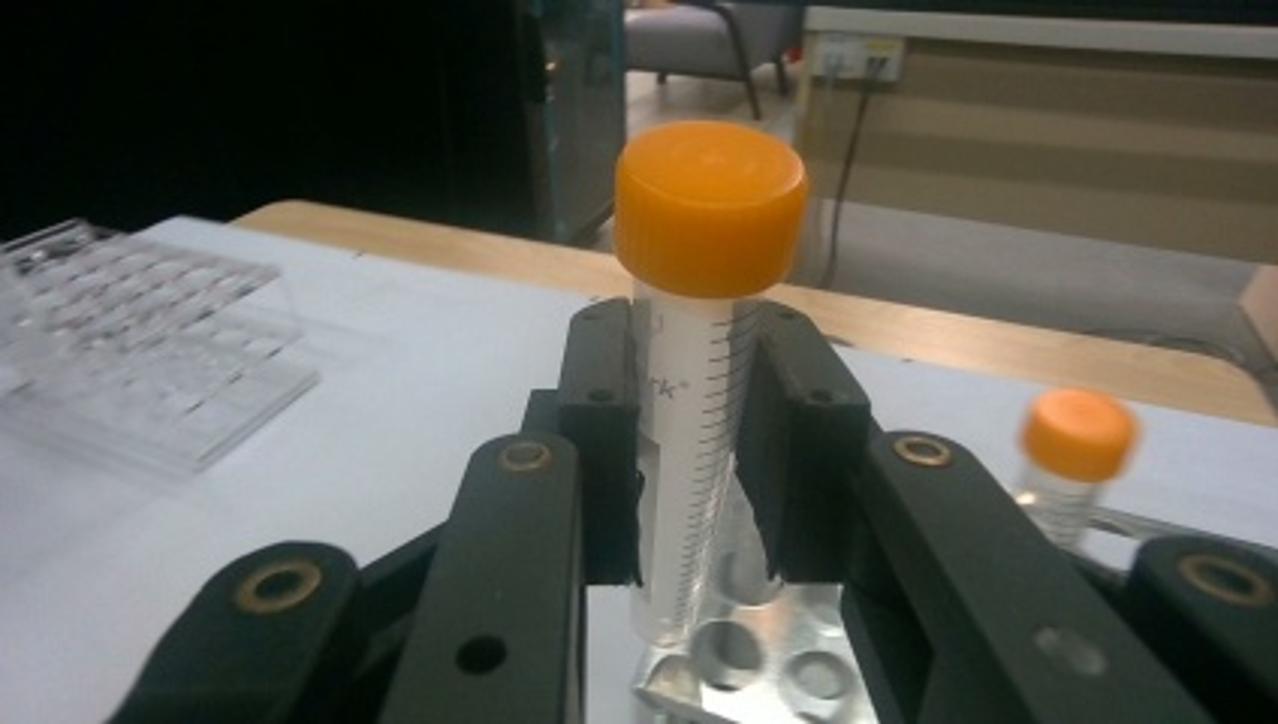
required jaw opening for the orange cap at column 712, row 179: 2cm.
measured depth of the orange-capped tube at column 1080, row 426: 14cm.
